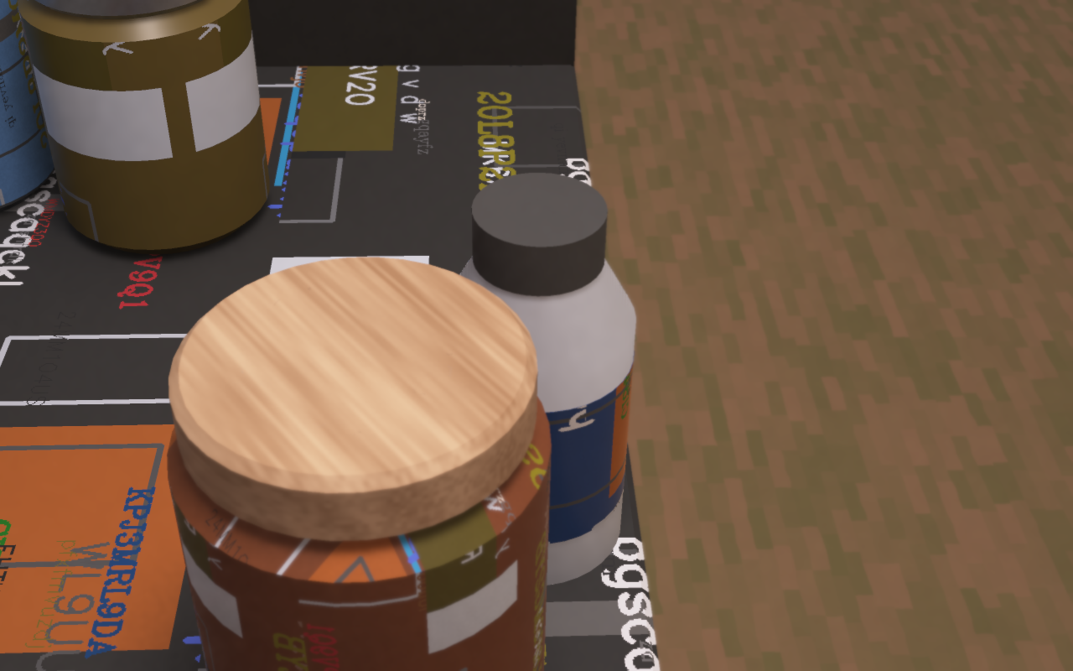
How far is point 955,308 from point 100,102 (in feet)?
4.79

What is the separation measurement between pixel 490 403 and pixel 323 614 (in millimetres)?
46

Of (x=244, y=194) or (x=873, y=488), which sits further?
(x=873, y=488)

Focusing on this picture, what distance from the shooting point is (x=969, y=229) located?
1.87m

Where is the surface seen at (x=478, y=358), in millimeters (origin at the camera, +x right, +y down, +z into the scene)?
(-10, 4, 248)

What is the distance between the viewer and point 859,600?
53.17 inches

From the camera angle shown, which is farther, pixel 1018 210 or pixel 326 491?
pixel 1018 210

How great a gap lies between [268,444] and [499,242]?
0.284 feet

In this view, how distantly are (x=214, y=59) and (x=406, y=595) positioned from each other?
23.9 cm

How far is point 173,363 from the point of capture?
0.813 feet

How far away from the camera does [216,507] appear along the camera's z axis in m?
0.24

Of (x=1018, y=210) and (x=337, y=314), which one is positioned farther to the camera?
(x=1018, y=210)

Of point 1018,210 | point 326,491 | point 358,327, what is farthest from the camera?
point 1018,210

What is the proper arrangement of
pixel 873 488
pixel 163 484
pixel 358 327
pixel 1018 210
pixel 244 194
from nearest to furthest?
pixel 358 327 < pixel 163 484 < pixel 244 194 < pixel 873 488 < pixel 1018 210

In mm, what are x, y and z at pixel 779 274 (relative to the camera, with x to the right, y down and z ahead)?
(309, -77, 1776)

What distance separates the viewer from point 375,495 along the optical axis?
0.738 feet

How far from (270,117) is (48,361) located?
0.15 metres

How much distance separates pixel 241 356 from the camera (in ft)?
0.81

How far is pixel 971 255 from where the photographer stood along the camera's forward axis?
1818 mm

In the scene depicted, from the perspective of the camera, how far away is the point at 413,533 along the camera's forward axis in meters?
0.23

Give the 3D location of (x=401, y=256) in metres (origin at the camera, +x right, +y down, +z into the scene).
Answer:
(-0.044, -0.026, 0.461)

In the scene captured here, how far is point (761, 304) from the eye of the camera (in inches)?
67.92

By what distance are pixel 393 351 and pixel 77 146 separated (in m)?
0.23
